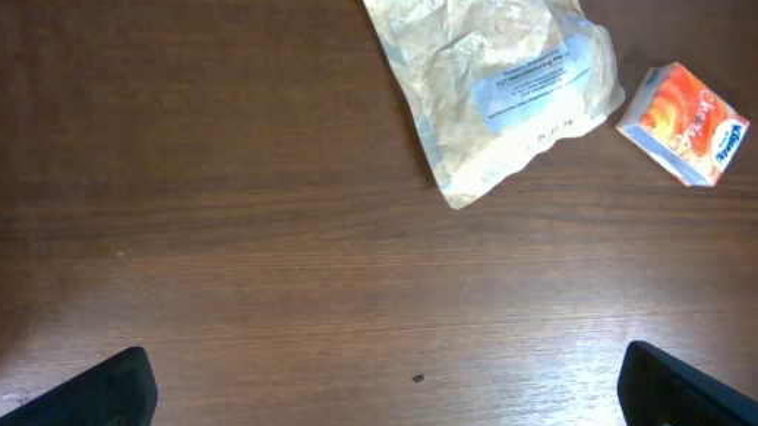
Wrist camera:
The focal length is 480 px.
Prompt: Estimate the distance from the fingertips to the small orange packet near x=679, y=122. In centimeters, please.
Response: about 29.8 cm

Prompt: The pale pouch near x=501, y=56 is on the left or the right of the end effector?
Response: right

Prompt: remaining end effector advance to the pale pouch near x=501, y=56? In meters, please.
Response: about 0.223 m

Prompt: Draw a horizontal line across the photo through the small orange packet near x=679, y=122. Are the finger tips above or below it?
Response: below

